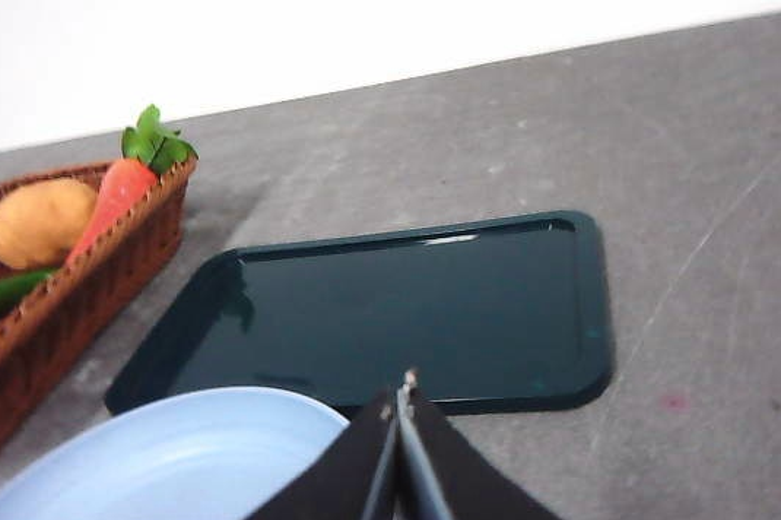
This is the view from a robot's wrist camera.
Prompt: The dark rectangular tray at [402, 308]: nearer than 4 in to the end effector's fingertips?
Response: No

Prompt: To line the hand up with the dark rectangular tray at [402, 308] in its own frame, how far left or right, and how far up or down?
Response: 0.1 in right, 3.1 in down

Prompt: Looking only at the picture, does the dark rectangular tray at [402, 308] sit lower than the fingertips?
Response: No

